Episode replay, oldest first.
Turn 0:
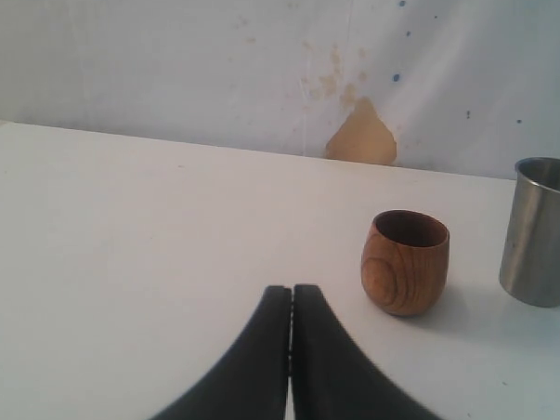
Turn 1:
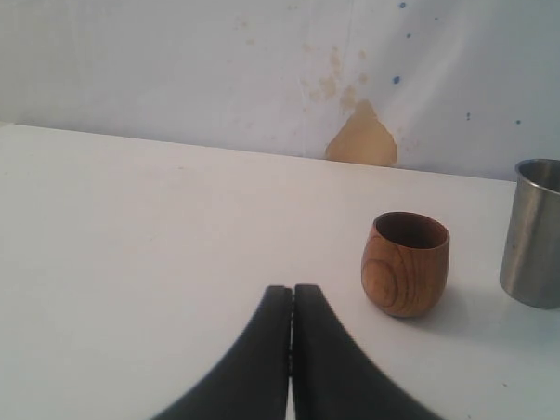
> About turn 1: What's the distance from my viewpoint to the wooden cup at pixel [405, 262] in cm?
That's 30.9 cm.
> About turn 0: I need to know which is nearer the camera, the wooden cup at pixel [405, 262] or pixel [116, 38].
Pretty sure it's the wooden cup at pixel [405, 262].
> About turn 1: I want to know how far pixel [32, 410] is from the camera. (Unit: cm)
Maybe 26.3 cm.
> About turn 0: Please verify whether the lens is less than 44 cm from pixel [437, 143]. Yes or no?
No.
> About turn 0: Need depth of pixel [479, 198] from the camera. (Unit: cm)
Somewhere near 53.1 cm.
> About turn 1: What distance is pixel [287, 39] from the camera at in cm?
It's about 55.7 cm away.
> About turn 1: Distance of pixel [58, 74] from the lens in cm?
Around 64.5 cm.
